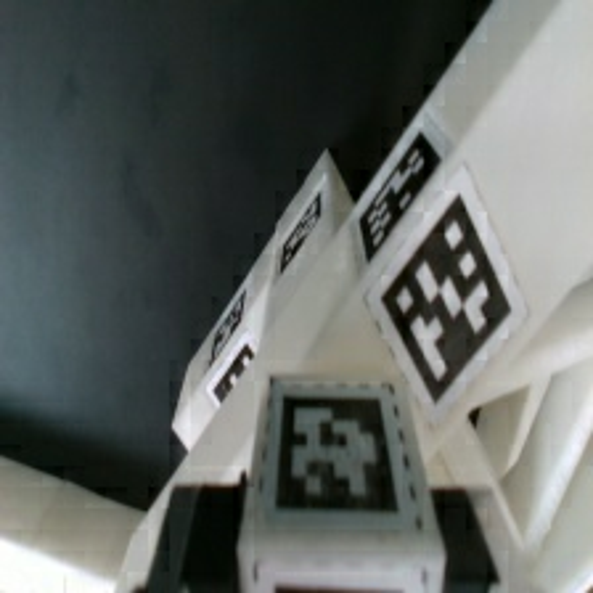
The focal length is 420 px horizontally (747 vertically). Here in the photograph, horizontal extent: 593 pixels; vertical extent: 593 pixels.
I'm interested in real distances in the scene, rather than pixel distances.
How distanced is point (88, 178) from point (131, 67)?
0.117ft

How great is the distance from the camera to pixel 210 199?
0.629 ft

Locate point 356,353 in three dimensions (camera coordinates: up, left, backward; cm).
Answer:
(-0.8, -1.2, -9.3)

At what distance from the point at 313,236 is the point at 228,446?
50 millimetres

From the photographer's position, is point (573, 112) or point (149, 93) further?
point (149, 93)

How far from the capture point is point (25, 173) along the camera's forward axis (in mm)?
189

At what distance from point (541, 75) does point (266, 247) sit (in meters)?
0.128

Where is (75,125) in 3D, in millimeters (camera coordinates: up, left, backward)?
(41, 99, -185)

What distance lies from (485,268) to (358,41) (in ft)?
0.349

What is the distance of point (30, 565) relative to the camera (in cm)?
20.1

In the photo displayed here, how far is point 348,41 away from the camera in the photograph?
0.177 m

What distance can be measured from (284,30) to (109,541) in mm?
165

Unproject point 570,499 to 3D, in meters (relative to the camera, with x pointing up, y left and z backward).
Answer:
(-0.032, -0.075, -0.116)

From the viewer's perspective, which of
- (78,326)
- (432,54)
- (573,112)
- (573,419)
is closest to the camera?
(573,112)

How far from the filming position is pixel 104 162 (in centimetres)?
18.8

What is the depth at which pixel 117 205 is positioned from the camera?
19.2 cm

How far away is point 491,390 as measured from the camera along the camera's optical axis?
9.4 centimetres

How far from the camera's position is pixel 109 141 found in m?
0.186

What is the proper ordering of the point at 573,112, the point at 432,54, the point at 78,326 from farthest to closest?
the point at 78,326 > the point at 432,54 > the point at 573,112

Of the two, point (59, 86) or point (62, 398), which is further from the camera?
point (62, 398)

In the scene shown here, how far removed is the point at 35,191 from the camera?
191 millimetres

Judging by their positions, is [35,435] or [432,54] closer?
[432,54]

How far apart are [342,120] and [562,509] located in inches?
4.54
